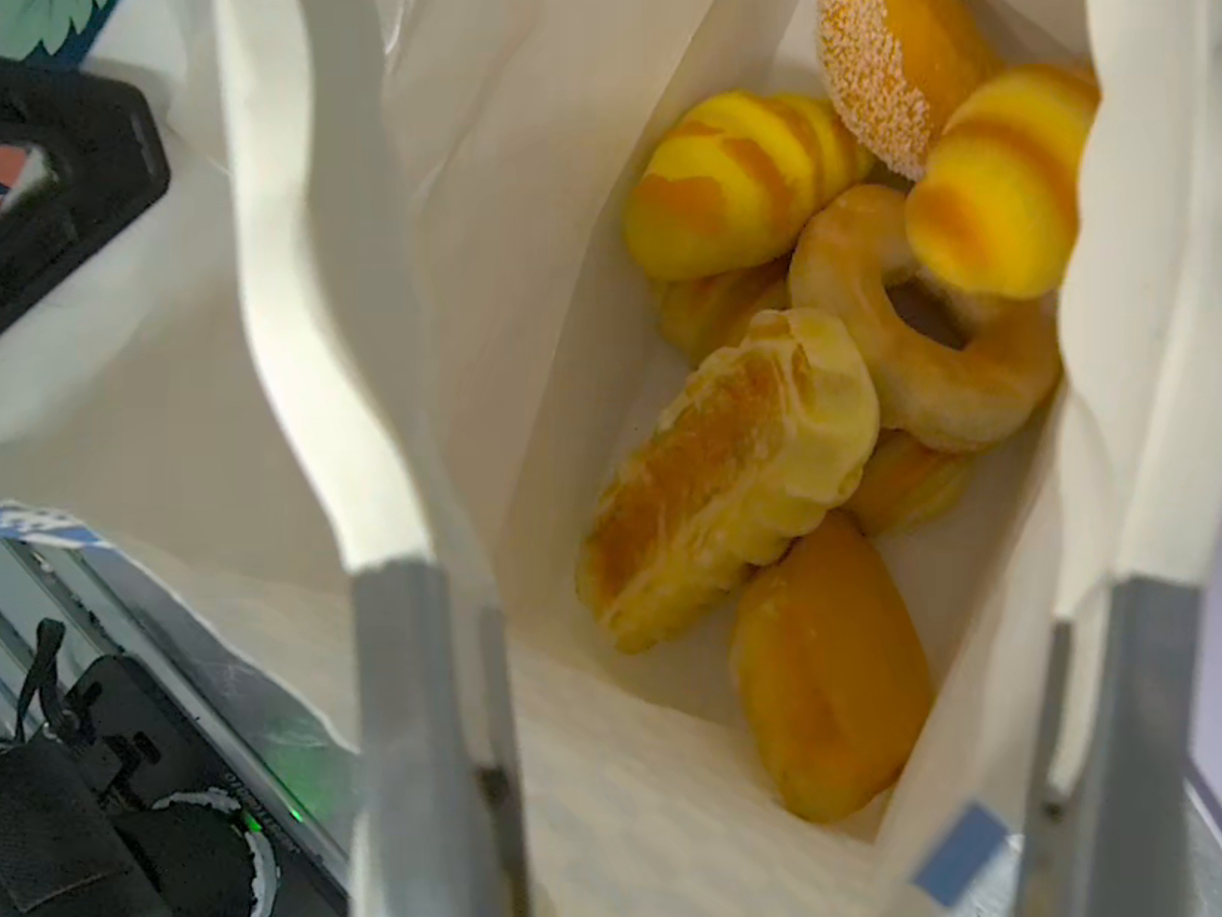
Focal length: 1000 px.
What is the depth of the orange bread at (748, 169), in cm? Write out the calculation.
Actual span ≈ 8.7 cm
Edge pixels: (645, 271), (821, 99)
Apparent span = √((821 − 645)² + (271 − 99)²) = 246 px
Distance from the camera = focal length × actual span / apparent span = 1000 × 8.7 / 246 = 35.4 cm
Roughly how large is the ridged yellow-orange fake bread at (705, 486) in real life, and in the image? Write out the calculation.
Actual span ≈ 12.7 cm
Edge pixels: (579, 592), (860, 358)
Apparent span = √((860 − 579)² + (592 − 358)²) = 366 px
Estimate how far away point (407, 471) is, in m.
0.069
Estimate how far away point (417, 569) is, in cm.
6.8
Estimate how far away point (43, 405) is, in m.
0.152
